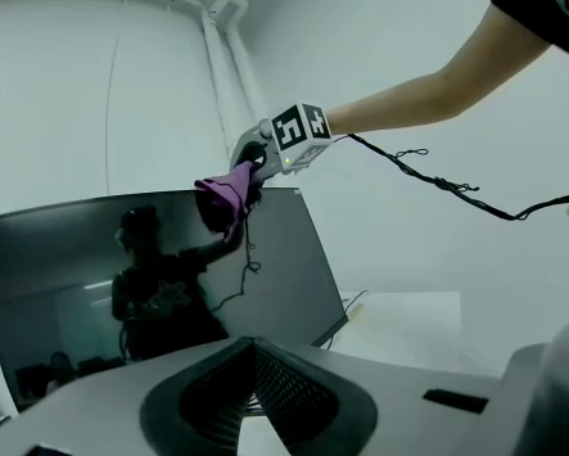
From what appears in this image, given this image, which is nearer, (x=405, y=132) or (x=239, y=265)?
(x=239, y=265)

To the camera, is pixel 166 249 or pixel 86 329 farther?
pixel 166 249

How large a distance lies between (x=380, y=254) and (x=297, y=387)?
2.961ft

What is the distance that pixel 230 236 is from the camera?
331 mm

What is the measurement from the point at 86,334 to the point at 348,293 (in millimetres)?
978

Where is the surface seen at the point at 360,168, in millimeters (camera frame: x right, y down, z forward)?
(350, -272, 865)

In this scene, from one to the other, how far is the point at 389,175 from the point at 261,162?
2.237 feet

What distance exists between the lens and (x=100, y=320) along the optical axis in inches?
6.29

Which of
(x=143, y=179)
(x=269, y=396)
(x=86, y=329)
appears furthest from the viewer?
(x=143, y=179)

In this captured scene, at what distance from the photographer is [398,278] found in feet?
2.682

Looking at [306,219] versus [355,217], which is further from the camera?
[355,217]

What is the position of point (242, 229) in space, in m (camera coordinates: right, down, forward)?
(-0.078, 0.002, 0.353)

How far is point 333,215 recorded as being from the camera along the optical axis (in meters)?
0.956

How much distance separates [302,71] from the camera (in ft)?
3.065

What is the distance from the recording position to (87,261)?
17.2 centimetres

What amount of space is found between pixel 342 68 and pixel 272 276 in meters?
1.062

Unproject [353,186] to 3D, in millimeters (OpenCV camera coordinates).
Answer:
(324, -192, 889)

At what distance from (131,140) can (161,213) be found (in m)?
0.573

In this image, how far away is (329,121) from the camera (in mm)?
312

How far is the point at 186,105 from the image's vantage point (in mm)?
767

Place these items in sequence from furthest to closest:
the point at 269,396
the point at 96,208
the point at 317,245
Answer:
1. the point at 317,245
2. the point at 96,208
3. the point at 269,396

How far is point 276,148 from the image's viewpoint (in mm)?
312

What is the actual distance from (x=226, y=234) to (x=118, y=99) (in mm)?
804
